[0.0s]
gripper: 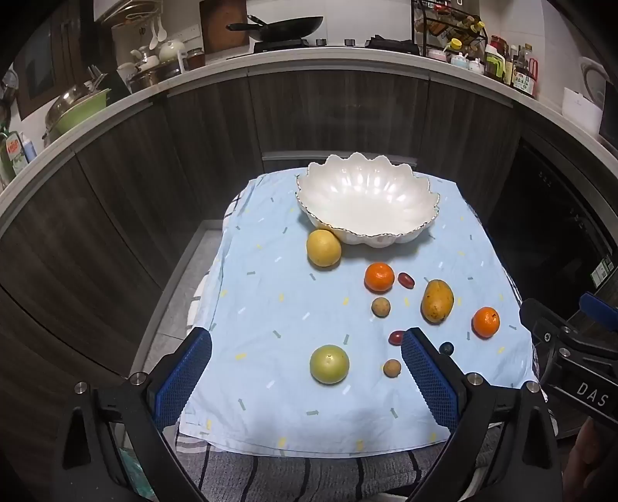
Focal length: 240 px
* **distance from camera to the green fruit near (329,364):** 25 cm
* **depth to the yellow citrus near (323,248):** 36 cm
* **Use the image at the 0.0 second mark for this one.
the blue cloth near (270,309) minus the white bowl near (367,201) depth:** -15 cm
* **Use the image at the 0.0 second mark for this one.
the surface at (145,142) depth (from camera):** 63 cm
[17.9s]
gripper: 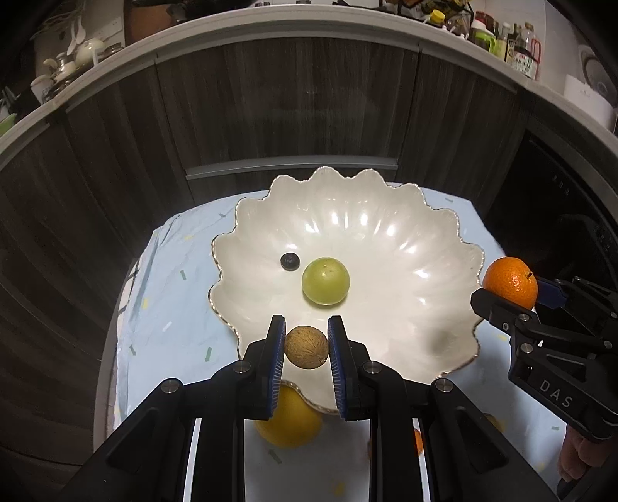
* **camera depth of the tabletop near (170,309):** 24 cm
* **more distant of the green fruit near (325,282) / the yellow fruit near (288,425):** the green fruit
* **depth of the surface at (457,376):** 20 cm
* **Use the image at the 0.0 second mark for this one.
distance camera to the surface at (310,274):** 38 cm
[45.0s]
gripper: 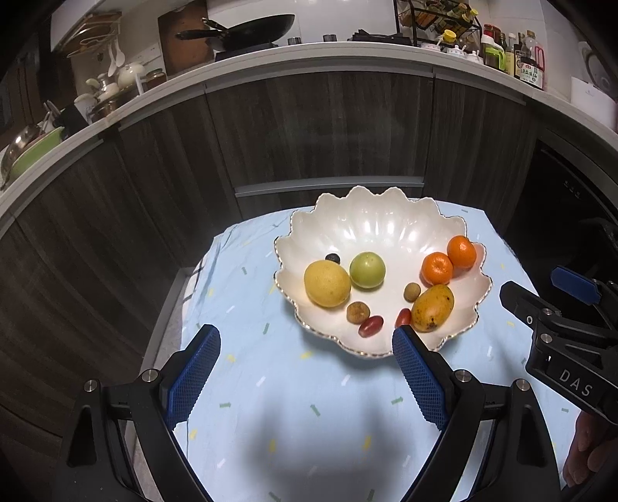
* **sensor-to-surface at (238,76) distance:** 43 cm
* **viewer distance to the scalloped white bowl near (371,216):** 38 cm
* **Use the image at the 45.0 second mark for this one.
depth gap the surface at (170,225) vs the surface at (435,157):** 22 cm
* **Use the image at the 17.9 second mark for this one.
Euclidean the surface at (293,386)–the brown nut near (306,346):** 7 cm
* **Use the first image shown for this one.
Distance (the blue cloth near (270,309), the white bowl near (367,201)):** 32 cm
